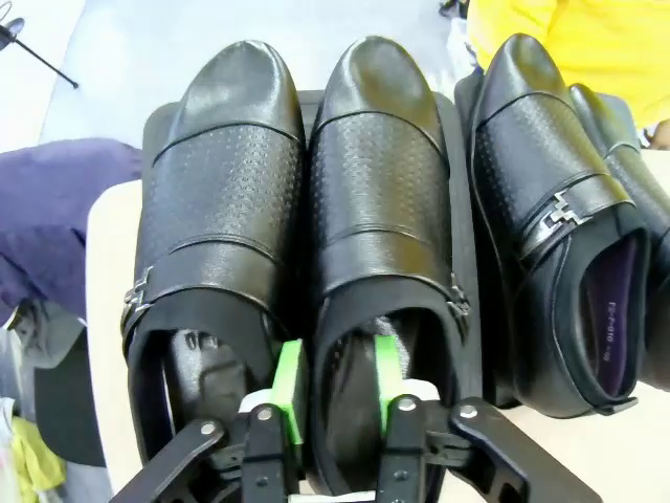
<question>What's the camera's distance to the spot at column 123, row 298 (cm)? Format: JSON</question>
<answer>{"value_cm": 29.6}</answer>
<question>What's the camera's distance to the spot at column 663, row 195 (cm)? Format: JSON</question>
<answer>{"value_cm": 20.8}</answer>
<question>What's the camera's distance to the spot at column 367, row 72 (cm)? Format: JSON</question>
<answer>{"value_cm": 18.7}</answer>
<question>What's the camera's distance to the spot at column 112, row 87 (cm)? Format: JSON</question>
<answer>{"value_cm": 139.4}</answer>
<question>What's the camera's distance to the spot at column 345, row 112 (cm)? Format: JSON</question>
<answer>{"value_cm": 17.9}</answer>
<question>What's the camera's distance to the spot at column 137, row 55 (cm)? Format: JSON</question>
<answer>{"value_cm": 144.8}</answer>
